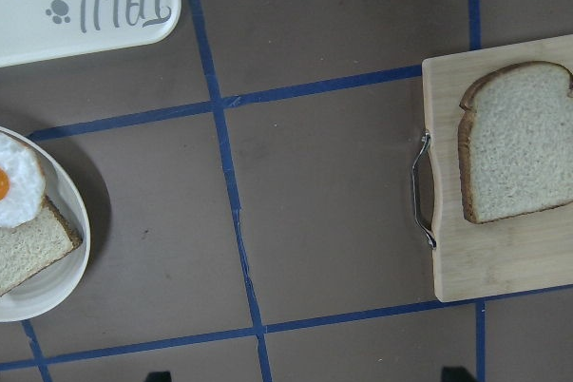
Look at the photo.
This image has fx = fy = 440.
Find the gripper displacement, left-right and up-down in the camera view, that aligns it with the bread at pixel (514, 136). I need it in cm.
Right: 20.3 centimeters, up: 10.5 centimeters
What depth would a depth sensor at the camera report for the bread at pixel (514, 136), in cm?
39.0 centimeters
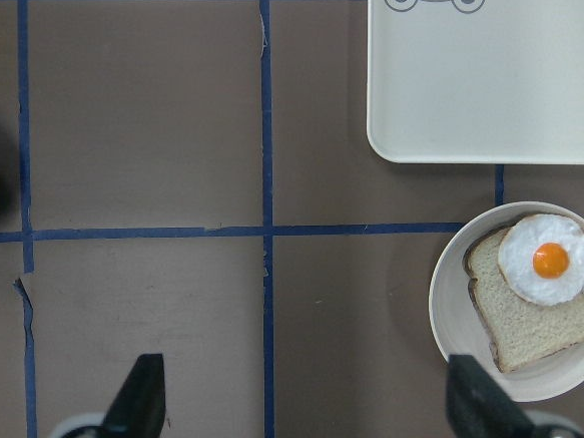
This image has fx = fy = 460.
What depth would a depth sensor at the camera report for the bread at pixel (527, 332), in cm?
46.5 centimeters
